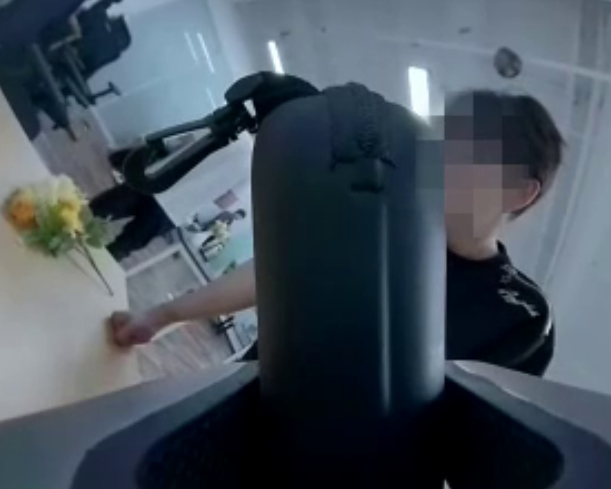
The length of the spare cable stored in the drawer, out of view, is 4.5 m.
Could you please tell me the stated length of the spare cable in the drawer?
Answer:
The spare cable in the drawer is stated to be 4.5 m long.
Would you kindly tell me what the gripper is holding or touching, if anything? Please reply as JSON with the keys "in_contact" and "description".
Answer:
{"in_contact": "unclear", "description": "A large dark, rounded object with a textured patch near its top is in the middle of the view, but it is not clear whether it is part of the gripper or something being held."}
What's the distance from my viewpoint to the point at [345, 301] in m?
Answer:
0.089 m
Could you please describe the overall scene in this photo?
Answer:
The view is tilted and shows an indoor room with a pale table on the left, where a bunch of yellow and orange flowers with green leaves lies. A large dark, rounded object fills the middle of the view, and a person in a black top stands behind it with one arm reaching to the table. Bright strip lights and pale walls can be seen in the background.
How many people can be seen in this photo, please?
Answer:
One person.
